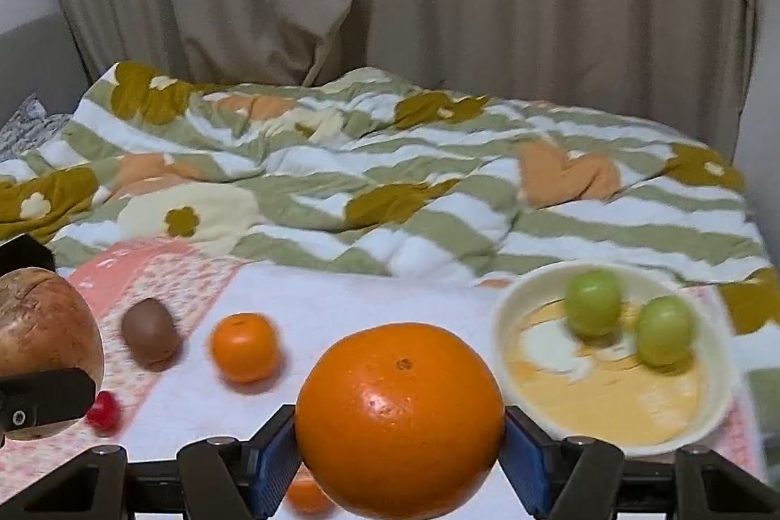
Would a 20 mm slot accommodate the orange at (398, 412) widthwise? No.
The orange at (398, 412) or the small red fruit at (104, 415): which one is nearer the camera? orange
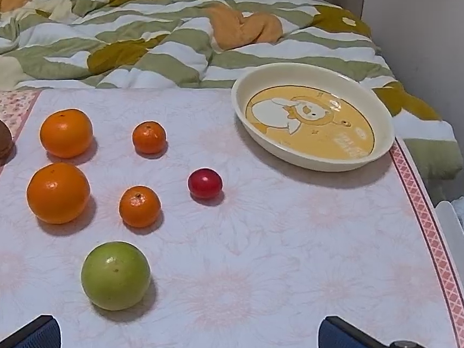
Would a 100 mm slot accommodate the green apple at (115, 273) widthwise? Yes.
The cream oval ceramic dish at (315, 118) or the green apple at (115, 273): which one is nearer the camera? green apple
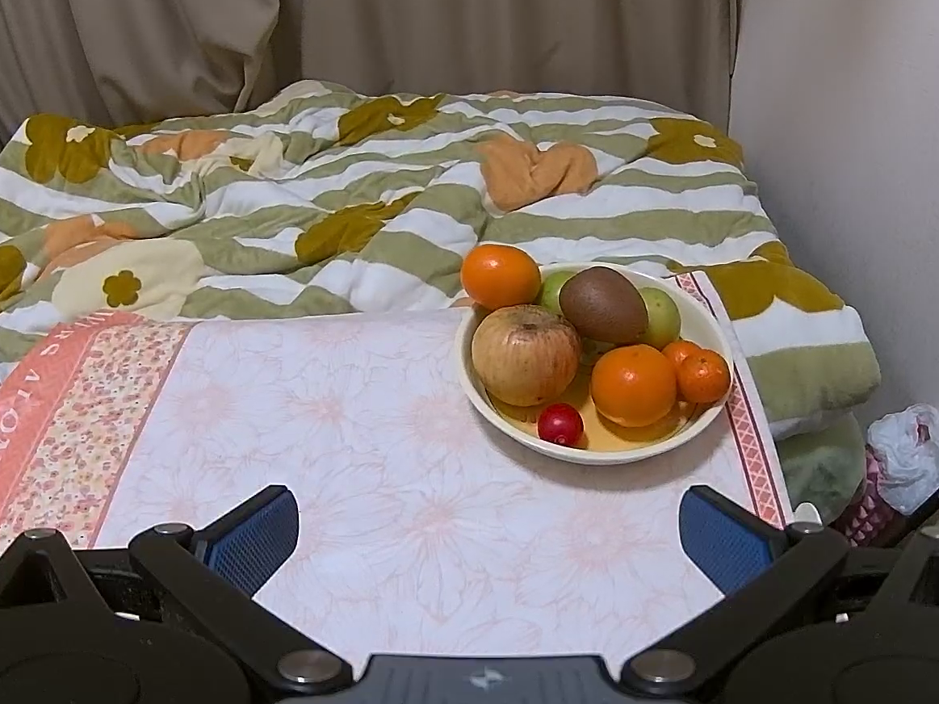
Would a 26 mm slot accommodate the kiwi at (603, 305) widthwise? No.
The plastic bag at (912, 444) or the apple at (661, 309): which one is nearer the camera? apple
